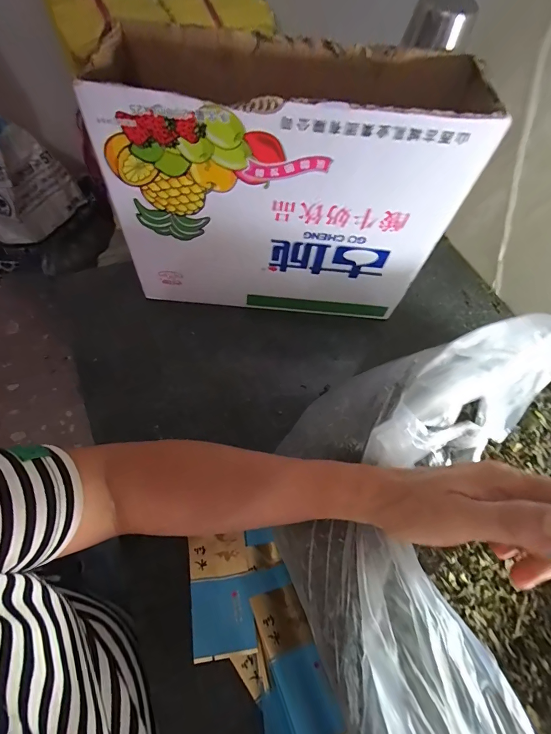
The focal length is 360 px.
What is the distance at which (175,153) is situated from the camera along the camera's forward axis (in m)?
0.324

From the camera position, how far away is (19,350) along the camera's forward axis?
124.5 cm

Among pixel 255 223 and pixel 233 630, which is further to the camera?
pixel 255 223

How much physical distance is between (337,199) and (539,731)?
42.7 cm

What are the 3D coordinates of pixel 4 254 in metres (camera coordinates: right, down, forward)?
(-0.941, -0.386, 1.211)

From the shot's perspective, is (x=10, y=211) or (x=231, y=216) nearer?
(x=231, y=216)

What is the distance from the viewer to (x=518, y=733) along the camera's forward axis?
17.3 cm

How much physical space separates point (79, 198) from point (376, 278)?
50.04 inches

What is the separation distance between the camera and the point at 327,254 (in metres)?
0.425

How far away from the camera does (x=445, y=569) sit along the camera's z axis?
0.844 feet

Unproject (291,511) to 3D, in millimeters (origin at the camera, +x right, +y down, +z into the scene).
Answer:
(11, 112, 272)

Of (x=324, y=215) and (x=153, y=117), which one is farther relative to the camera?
(x=324, y=215)

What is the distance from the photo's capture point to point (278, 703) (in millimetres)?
285

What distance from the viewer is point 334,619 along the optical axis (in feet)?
0.822

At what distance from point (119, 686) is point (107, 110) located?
1.549 feet

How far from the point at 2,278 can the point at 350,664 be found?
1.590 m

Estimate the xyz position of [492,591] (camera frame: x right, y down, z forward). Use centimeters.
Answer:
(15.8, 16.5, 26.4)

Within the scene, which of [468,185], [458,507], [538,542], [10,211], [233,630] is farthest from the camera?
[10,211]

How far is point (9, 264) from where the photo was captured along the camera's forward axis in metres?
1.233

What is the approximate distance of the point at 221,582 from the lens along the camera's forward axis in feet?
1.042

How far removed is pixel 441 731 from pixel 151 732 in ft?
0.749

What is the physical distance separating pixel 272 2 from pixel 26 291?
3.924 ft

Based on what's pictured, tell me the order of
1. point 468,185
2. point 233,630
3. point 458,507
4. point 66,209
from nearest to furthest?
1. point 458,507
2. point 233,630
3. point 468,185
4. point 66,209
